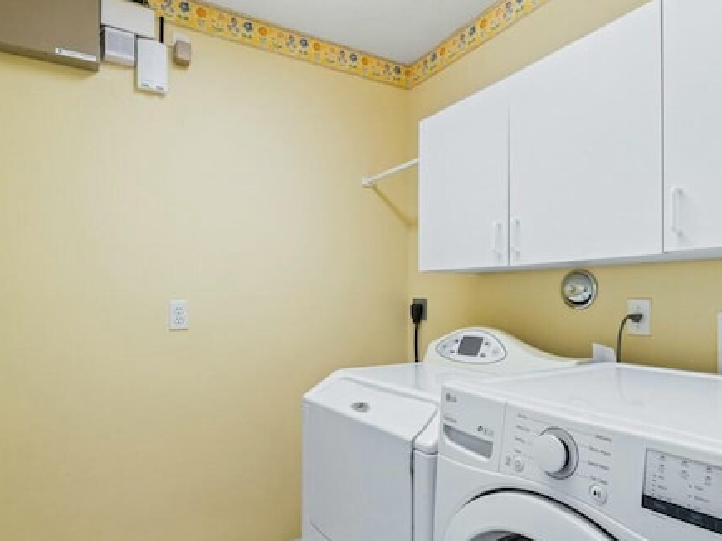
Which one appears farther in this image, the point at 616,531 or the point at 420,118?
the point at 420,118

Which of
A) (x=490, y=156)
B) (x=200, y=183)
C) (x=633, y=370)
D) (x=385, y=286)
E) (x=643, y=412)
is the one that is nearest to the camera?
(x=643, y=412)

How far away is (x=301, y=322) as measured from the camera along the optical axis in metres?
2.25

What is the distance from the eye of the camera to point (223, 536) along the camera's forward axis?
1.99m

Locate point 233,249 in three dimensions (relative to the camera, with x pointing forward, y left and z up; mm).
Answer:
(2105, 578, 89)

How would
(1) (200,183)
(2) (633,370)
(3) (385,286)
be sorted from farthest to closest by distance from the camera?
(3) (385,286)
(1) (200,183)
(2) (633,370)

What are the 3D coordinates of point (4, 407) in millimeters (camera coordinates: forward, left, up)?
(1627, 1289, -496)

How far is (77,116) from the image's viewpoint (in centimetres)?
181

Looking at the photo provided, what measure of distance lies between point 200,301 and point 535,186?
55.2 inches

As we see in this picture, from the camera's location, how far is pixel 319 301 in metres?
2.32

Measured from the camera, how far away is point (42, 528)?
65.3 inches

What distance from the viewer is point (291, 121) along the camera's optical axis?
230 centimetres

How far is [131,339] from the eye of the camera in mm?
1866

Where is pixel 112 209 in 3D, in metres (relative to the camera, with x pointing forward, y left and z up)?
(1.86, 0.99, 0.24)

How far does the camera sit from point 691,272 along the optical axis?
4.70ft

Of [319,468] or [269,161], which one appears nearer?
[319,468]

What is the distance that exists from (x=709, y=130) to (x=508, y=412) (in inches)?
31.4

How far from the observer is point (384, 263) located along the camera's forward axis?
255cm

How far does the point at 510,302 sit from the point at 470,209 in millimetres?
525

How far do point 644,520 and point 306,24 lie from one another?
2276mm

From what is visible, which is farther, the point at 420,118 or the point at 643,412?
the point at 420,118

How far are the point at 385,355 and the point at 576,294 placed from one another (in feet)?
3.53

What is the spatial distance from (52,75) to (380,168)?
1.51 m
